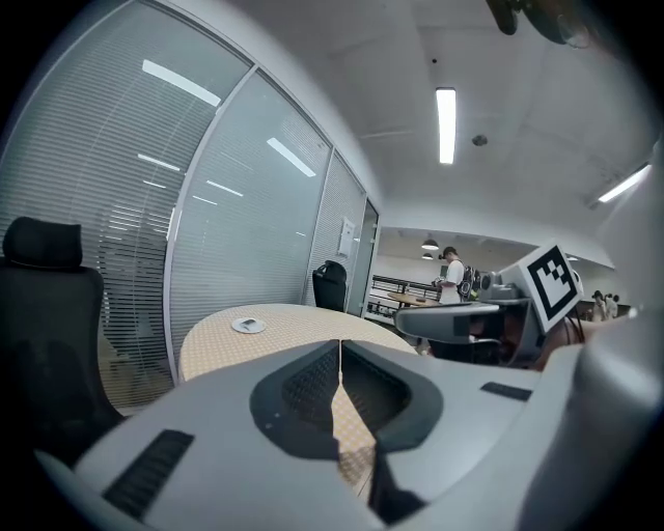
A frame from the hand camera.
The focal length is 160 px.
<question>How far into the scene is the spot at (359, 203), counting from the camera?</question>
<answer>225.6 centimeters.</answer>
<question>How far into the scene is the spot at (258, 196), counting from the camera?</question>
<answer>93.0 centimeters.</answer>
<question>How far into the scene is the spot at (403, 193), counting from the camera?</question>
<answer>309.2 centimeters.</answer>
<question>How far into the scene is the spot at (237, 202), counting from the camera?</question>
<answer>81.4 centimeters.</answer>
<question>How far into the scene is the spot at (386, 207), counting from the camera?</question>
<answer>323.3 centimeters.</answer>
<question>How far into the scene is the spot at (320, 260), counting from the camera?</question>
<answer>161.9 centimeters.</answer>
